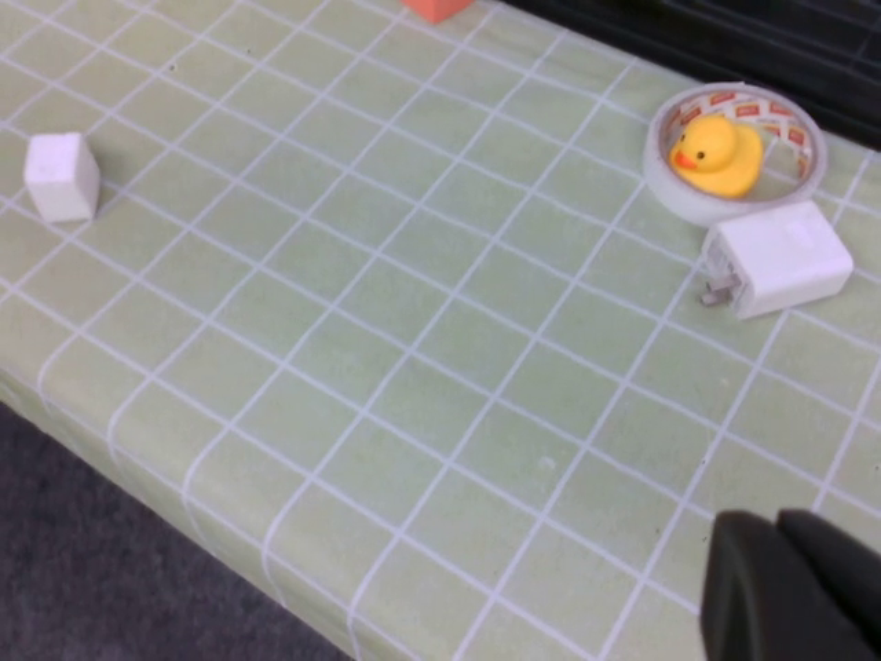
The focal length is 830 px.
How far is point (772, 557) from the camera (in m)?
0.10
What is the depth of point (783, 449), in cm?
37.9
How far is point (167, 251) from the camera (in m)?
0.44
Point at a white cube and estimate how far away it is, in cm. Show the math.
Pixel: (61, 176)
Edges: (61, 134), (61, 222)
Apparent size = 222 − 134 = 88 px
Physical size ≈ 4.6 cm
Depth = focal length × physical size / apparent size = 830 × 4.6 / 88 = 43.4 cm
